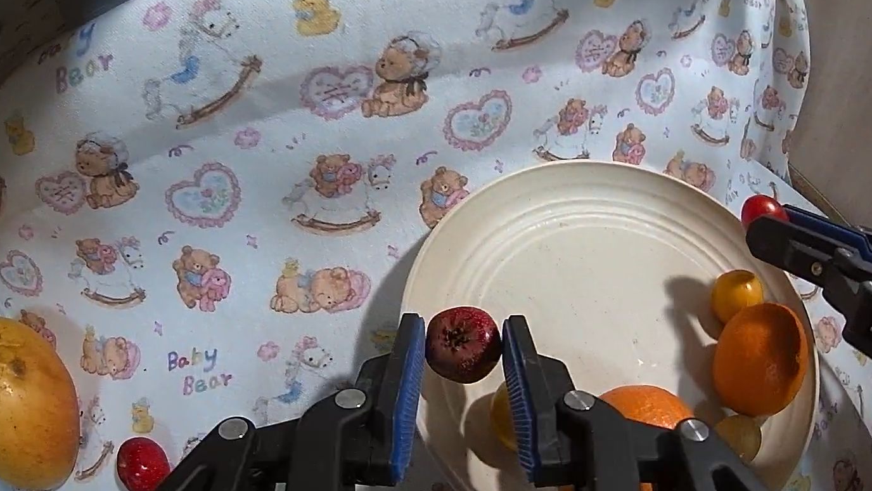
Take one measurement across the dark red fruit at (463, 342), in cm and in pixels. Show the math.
Real size ≈ 2.4 cm
Edge pixels: (463, 306), (463, 384)
Size in pixels = 384 − 306 = 78 px
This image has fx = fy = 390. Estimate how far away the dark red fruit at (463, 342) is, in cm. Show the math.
Distance = focal length × real size / size in pixels = 390 × 2.4 / 78 = 12.0 cm
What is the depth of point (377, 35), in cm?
12.9
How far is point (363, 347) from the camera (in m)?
0.158
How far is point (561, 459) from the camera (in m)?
0.061
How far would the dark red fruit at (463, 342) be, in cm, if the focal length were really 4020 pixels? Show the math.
Distance = focal length × real size / size in pixels = 4020 × 2.4 / 78 = 123.7 cm
